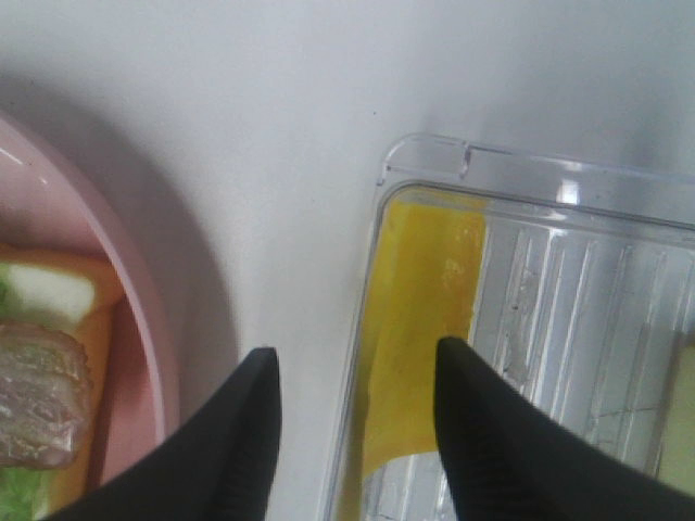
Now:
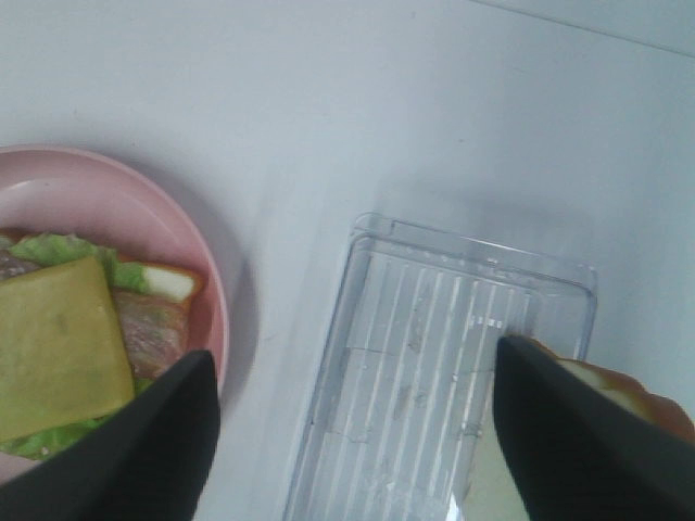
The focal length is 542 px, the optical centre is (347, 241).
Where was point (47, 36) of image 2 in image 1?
out of view
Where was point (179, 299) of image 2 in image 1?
[73, 318]
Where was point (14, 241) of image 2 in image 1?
out of view
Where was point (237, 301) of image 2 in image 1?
[197, 308]
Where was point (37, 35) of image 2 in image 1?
out of view
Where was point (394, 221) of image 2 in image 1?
[467, 149]
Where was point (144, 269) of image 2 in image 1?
[8, 269]
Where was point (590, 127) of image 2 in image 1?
out of view
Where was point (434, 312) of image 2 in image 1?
[550, 308]
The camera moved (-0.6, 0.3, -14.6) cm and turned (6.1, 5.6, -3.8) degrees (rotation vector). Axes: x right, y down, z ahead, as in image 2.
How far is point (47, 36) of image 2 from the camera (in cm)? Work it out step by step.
Match in image 1: out of view, so can't triangulate
Estimated depth ~ 32.3 cm
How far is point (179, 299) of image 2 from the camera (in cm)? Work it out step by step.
Match in image 1: (73, 318)
Lens distortion: small
Corrected for the turn = (73, 318) rotated by (-6.1, -5.6, 3.8) degrees = (-11, 362)
Shift in x = -11 - 179 = -190 px
Pixels from centre = -11 - 347 = -358 px
Depth = (focal length * move right - pixels from centre * move ahead) / shift = (542 * (-0.6) - (-358) * (-14.6)) / (-190) = (-325.2 - 5226.8) / (-190) = -5552 / (-190) = 29.2 cm
